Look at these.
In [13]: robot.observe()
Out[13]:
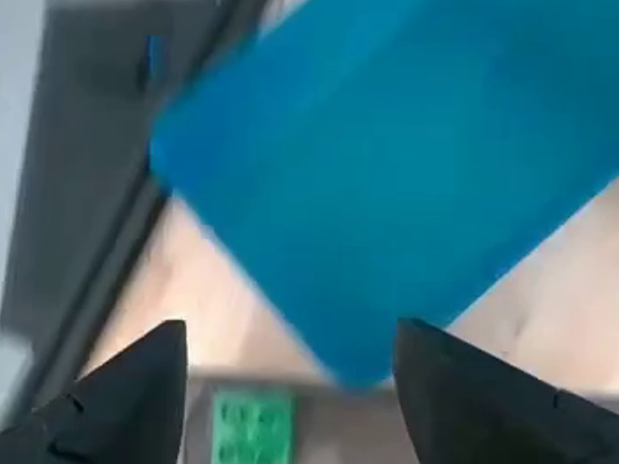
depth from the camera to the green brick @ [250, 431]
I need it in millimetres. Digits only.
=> 227
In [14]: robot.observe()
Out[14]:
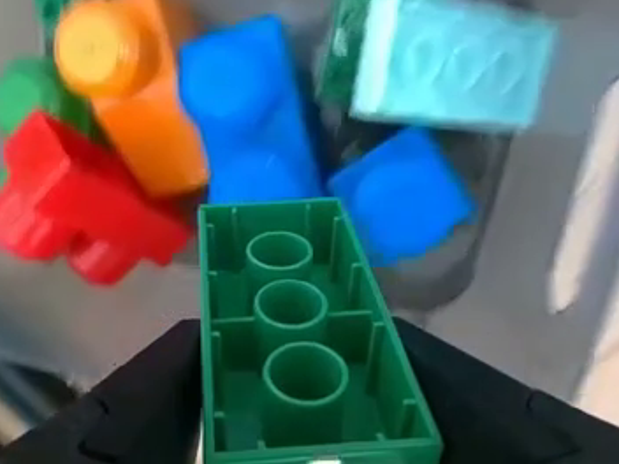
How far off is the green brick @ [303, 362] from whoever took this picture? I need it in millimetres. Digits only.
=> 90
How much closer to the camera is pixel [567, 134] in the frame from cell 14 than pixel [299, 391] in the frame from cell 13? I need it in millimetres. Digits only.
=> 50
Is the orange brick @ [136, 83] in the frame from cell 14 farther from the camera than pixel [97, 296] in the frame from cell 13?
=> no
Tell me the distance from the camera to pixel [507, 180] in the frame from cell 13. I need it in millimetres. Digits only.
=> 254
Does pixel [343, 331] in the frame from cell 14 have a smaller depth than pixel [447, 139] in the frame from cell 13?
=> yes
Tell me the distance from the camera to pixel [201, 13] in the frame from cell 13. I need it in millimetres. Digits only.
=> 286
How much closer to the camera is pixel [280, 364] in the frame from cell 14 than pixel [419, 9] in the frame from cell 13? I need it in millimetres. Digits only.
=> 181
